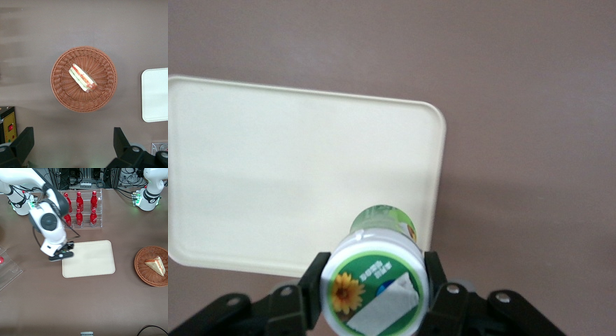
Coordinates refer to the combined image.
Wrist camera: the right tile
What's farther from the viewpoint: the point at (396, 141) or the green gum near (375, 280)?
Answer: The more distant is the point at (396, 141).
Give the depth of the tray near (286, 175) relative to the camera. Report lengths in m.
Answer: It's roughly 0.38 metres from the lens.
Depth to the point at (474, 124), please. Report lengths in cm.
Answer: Close to 36 centimetres.
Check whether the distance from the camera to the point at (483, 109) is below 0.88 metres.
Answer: Yes
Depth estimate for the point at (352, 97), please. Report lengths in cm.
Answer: It's roughly 36 centimetres from the lens.
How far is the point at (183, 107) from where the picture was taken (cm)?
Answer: It's about 36 centimetres away.
